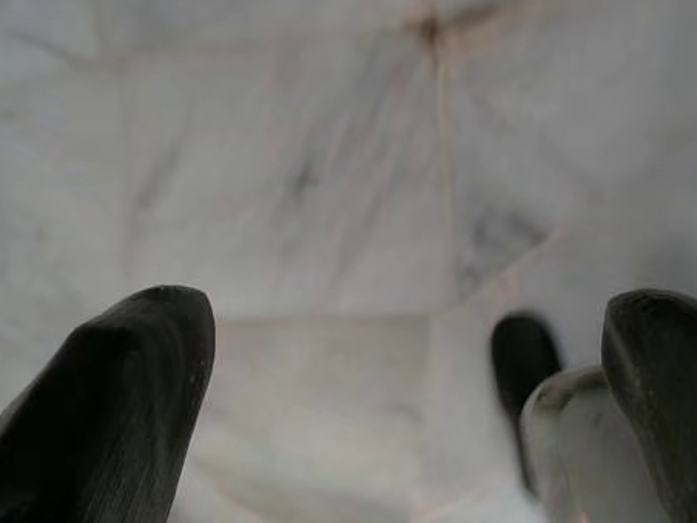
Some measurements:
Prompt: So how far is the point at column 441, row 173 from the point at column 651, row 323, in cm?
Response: approx 60.1 cm

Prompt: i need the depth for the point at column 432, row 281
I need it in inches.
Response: About 26.3 in from the camera.

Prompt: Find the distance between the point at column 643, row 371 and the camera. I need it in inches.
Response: Somewhere near 3.3 in.

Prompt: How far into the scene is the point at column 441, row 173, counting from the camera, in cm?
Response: Maybe 67.6 cm.

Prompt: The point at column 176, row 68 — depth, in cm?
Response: Somewhere near 78.0 cm.

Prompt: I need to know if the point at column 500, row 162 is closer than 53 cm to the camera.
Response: no

